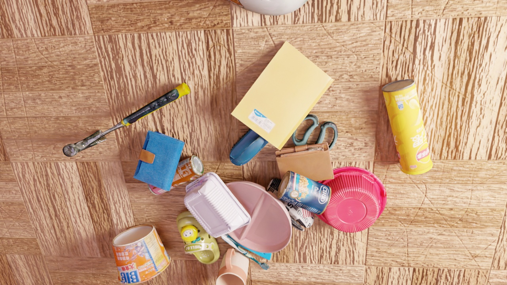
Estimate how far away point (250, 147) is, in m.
0.862
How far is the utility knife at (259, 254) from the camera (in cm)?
104.5
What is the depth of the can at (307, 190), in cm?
88.0
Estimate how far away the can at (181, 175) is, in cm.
95.6
